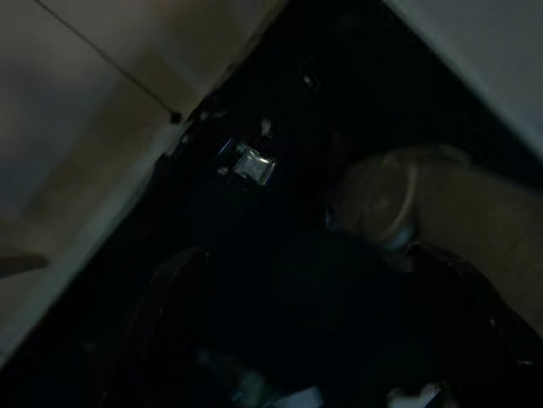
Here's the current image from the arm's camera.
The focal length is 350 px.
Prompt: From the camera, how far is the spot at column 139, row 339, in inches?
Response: Approx. 2.9 in

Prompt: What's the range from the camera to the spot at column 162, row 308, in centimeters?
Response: Approx. 8.2 cm

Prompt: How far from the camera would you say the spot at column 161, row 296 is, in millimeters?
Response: Approx. 86 mm

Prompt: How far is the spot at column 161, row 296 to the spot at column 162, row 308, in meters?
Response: Approx. 0.004 m

